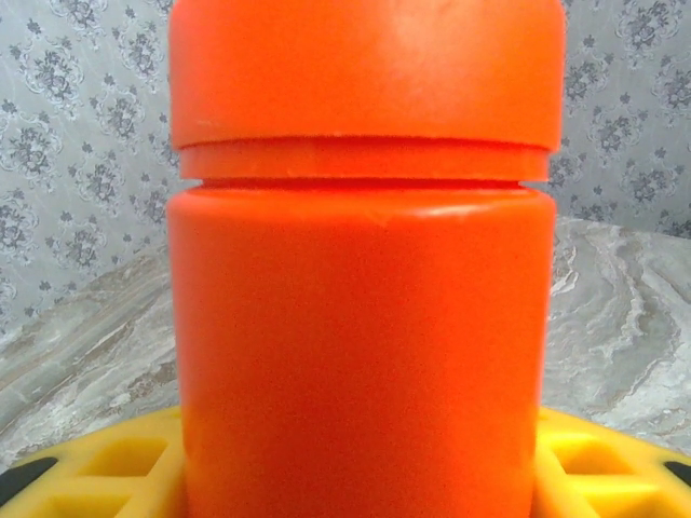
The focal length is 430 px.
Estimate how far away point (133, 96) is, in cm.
54.7
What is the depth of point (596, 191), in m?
0.615
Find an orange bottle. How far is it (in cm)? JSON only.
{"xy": [361, 243], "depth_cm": 4.3}
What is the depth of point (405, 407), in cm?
4.7
